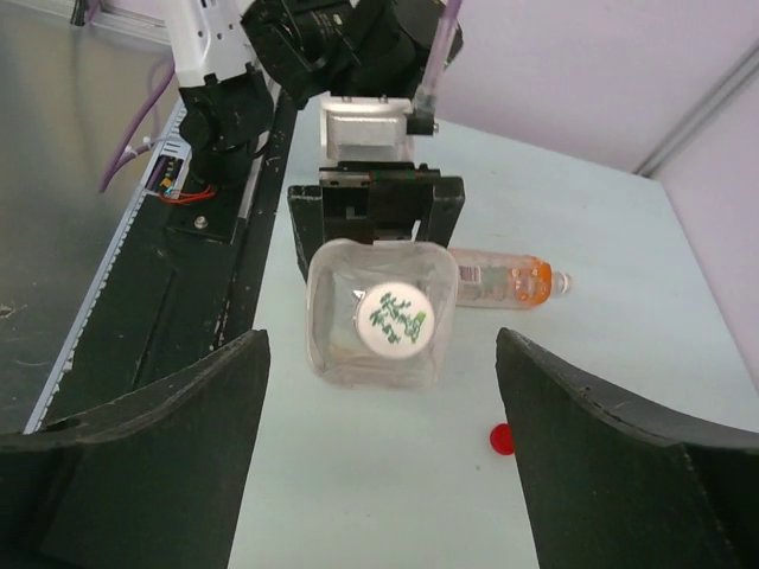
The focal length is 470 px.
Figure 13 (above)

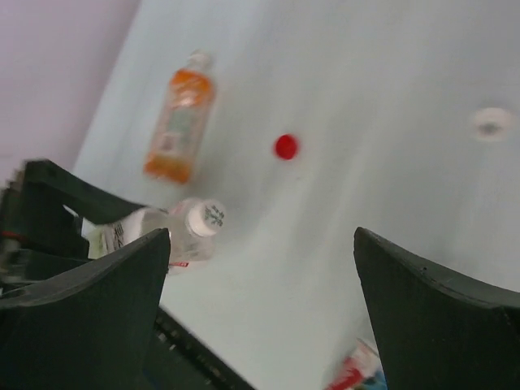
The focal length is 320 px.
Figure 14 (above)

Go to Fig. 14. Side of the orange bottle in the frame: left.
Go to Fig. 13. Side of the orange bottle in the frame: right.
